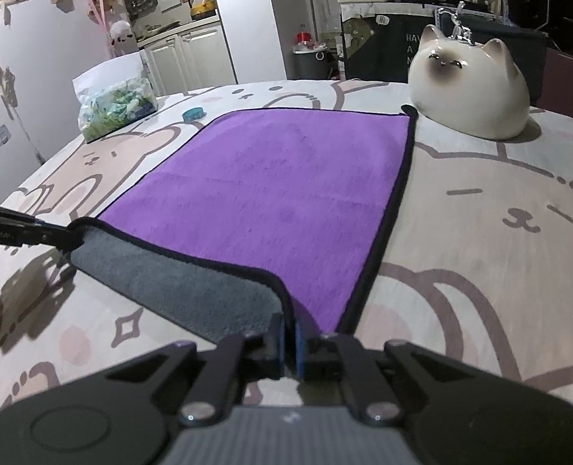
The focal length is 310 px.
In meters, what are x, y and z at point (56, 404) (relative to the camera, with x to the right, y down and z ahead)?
(-0.051, 0.037, 0.046)

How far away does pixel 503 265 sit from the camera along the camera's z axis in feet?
0.586

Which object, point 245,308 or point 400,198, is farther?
point 400,198

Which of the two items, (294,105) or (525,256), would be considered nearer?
(525,256)

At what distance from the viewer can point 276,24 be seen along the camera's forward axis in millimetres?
1765

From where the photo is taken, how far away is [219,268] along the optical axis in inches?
7.83

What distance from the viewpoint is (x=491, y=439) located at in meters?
0.038

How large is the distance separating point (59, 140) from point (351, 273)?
1.127 metres

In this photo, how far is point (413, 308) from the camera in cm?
17.3

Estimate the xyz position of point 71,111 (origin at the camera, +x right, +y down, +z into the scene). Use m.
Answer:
(-0.772, -0.449, 0.867)

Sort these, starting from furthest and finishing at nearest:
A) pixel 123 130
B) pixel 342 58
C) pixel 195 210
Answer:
pixel 342 58 → pixel 123 130 → pixel 195 210

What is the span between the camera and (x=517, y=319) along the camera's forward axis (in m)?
0.148

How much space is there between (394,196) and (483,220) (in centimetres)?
7.7

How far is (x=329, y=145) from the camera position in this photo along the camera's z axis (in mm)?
325

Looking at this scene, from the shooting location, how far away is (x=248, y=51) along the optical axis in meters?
1.991

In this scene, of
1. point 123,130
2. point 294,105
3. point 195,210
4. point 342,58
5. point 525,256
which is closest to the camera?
point 525,256

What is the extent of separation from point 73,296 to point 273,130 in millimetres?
293

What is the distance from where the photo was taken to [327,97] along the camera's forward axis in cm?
45.1

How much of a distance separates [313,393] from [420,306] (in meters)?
0.082

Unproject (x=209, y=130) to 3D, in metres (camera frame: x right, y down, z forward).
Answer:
(-0.111, -0.149, 0.426)

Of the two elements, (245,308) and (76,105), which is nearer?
(245,308)

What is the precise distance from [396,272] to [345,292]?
38mm

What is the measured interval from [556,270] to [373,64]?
2.024m
